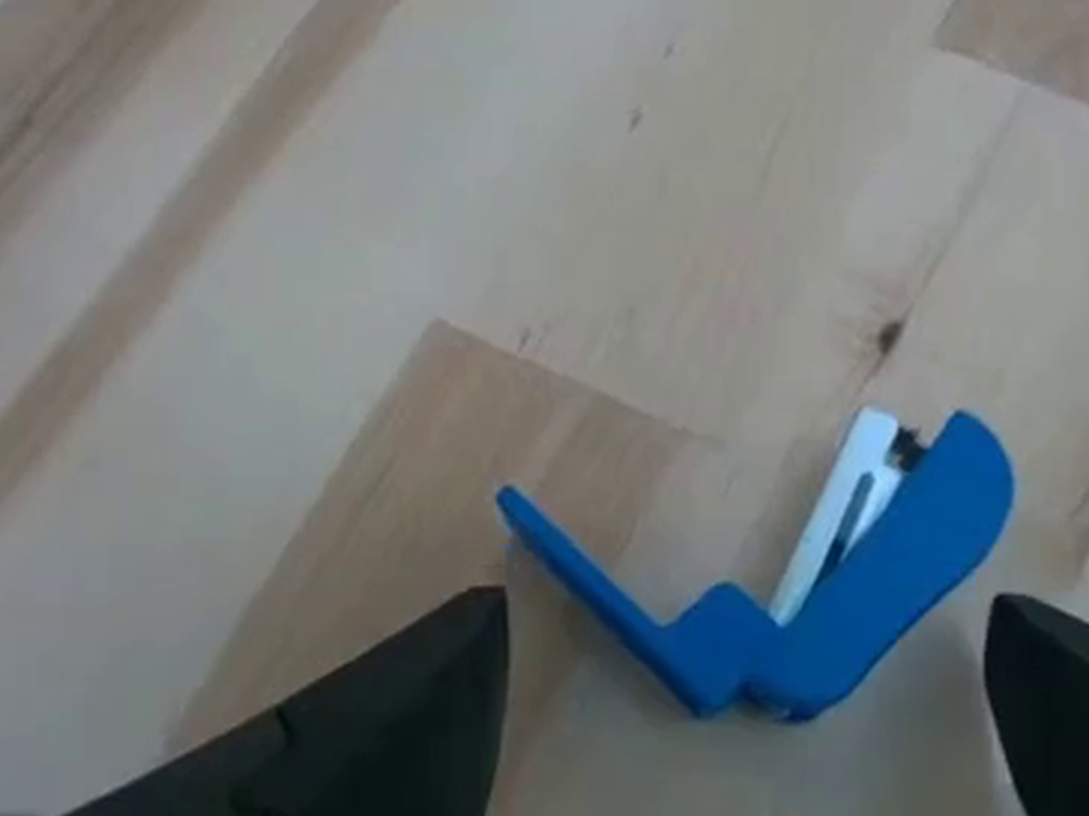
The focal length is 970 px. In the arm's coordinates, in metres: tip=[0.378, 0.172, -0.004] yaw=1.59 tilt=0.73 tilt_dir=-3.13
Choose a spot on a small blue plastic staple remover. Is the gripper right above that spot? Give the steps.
Small blue plastic staple remover: pixel (794, 590)
Going straight down, the gripper lands at: (753, 630)
Gap right in the picture ~ 0.004 m
Gap up in the picture ~ 0.004 m
Picture right, in the arm's axes = (cos(yaw), sin(yaw)) = (cos(1.59), sin(1.59)) = (-0.019, 1.000)
Picture up, in the arm's axes = (-sin(yaw), cos(yaw)) = (-1.000, -0.019)
Move = gap right * picture right + gap up * picture up = 0.004 * (-0.019, 1.000) + 0.004 * (-1.000, -0.019) = (-0.004, 0.004) m
Goal = tip + move = (0.378, 0.172) + (-0.004, 0.004) = (0.374, 0.176) m
Distance to move = sqrt((-0.004)**2 + 0.004**2) = 0.006 m
Lined up (within 0.02 m)? 0.006 < 0.02, so yes
